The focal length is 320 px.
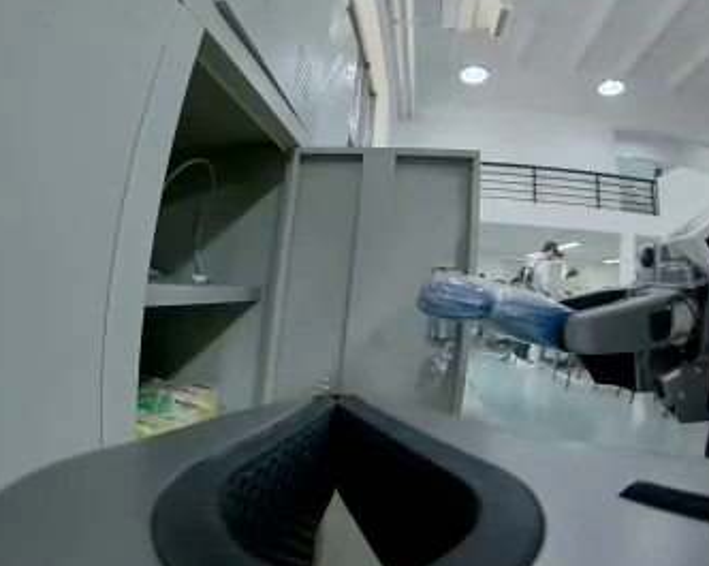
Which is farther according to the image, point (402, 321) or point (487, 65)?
point (487, 65)

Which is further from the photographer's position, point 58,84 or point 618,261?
point 618,261

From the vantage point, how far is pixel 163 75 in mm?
169

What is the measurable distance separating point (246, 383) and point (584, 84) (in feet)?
23.222

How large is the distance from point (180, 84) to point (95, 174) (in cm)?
10.0

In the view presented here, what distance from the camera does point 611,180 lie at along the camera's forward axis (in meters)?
5.238

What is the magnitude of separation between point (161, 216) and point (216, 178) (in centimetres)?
14.1

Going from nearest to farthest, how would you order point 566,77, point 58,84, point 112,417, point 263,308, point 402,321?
point 58,84 < point 112,417 < point 402,321 < point 263,308 < point 566,77

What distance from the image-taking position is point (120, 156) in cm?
15.3

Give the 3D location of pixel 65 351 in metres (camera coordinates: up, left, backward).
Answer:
(-0.041, 0.152, -0.134)

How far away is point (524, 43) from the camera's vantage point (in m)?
4.127

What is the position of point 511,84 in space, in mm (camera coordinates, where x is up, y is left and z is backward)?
(3528, -2922, -4915)

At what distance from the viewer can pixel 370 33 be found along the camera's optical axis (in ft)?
12.456

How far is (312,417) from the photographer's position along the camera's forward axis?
0.298 feet

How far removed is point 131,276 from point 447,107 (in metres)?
6.572

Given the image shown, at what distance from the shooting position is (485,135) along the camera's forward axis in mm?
5413

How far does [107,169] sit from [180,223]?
1.375ft

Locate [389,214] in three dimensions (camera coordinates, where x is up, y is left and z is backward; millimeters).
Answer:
(90, -47, -417)

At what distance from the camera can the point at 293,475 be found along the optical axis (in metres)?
0.080

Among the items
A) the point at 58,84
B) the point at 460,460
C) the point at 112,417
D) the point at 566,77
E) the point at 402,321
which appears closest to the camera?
the point at 460,460

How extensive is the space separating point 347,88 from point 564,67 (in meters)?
6.046

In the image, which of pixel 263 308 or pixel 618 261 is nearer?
pixel 263 308

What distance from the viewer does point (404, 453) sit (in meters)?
0.074
